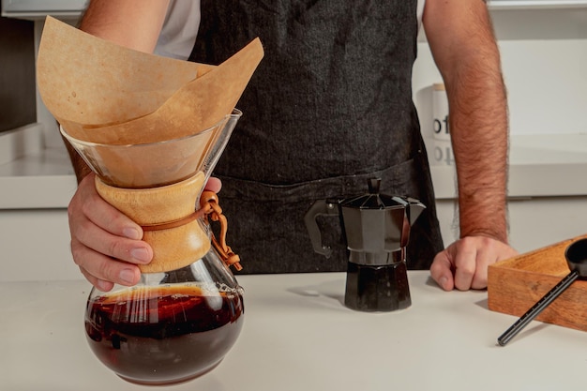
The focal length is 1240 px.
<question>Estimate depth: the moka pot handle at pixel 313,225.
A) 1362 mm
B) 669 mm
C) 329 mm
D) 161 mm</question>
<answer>A</answer>
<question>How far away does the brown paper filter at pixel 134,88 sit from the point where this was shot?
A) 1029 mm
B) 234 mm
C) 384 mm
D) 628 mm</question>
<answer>A</answer>
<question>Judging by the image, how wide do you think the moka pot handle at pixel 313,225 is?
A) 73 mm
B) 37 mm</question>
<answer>B</answer>
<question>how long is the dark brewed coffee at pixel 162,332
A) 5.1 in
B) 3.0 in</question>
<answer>A</answer>
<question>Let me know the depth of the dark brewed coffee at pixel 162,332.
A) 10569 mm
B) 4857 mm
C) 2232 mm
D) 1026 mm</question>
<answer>D</answer>
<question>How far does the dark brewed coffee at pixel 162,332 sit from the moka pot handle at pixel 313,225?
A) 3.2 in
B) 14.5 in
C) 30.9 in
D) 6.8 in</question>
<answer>B</answer>
